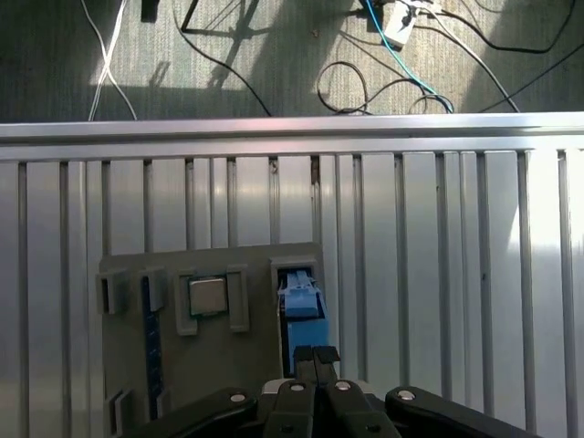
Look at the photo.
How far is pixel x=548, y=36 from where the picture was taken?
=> 121.9 centimetres
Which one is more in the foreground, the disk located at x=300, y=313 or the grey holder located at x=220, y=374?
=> the disk
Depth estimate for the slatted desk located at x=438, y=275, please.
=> 34.5 centimetres
